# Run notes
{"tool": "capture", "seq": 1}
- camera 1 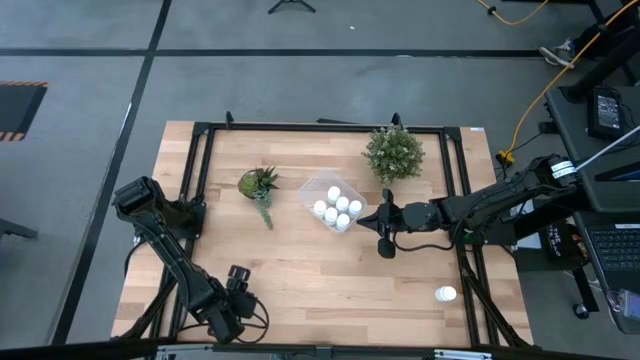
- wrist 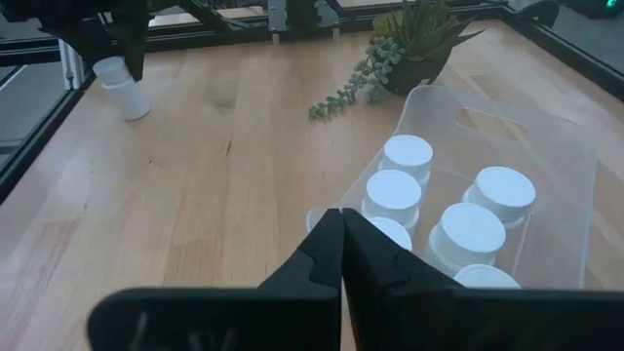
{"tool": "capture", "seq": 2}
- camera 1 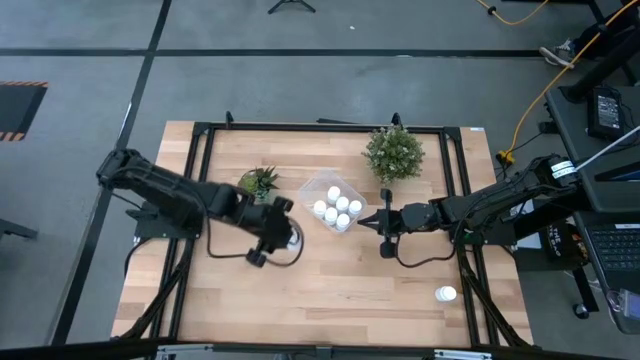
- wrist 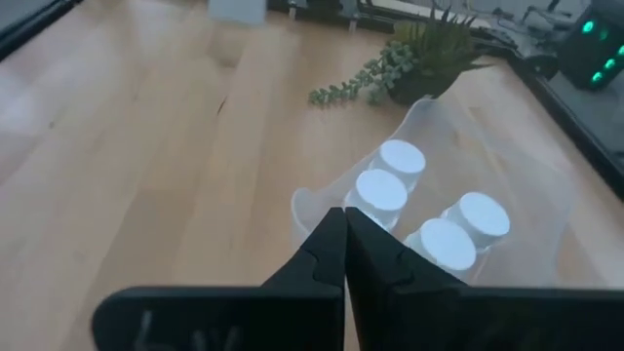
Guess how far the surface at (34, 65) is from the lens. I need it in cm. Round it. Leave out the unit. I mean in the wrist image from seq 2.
34
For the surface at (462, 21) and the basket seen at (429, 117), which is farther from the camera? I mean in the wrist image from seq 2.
basket seen at (429, 117)
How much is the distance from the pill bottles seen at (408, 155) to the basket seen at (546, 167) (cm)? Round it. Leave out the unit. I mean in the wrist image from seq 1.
19
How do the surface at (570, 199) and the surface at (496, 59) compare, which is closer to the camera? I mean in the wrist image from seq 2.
surface at (570, 199)
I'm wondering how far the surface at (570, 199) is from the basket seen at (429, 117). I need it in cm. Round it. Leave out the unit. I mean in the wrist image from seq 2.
19
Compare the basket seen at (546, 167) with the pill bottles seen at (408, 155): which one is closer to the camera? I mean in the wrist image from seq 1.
pill bottles
